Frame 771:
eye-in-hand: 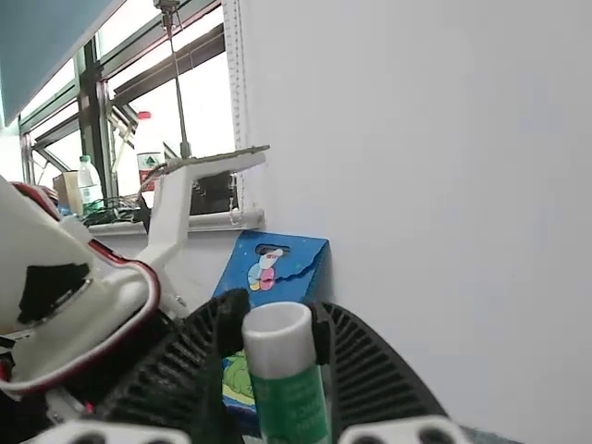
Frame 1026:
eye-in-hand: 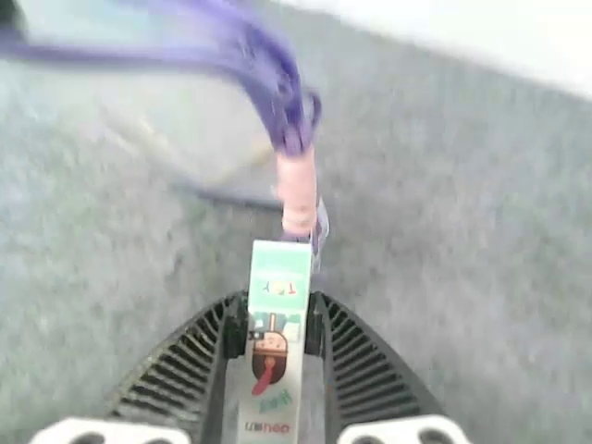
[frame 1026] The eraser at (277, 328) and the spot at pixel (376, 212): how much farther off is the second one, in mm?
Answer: 196
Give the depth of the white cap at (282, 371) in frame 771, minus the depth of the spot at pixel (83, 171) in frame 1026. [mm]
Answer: -234
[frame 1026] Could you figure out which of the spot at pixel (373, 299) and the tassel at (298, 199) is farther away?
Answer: spot at pixel (373, 299)
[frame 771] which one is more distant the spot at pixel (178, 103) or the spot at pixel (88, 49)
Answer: spot at pixel (88, 49)
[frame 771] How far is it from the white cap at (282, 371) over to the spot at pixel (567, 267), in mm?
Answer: 395
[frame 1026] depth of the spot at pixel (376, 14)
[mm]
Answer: 462
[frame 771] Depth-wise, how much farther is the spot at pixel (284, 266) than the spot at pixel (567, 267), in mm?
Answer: 208
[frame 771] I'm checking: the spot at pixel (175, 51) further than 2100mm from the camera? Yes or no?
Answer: No.
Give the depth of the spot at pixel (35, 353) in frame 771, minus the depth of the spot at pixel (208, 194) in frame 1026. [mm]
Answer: -202
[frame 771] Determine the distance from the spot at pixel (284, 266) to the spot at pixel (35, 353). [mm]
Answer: 492
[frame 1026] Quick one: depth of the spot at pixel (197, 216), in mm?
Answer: 318
